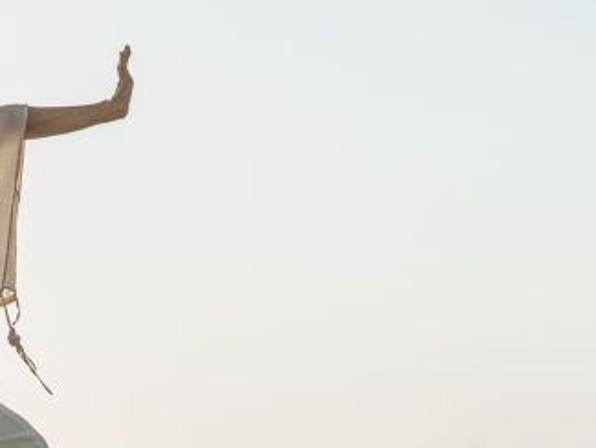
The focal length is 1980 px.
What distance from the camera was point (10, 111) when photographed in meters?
6.89

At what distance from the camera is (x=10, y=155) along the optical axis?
22.9 ft

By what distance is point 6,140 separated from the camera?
22.8 ft

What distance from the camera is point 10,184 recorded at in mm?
7006

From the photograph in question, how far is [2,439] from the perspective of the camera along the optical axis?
22.0 feet
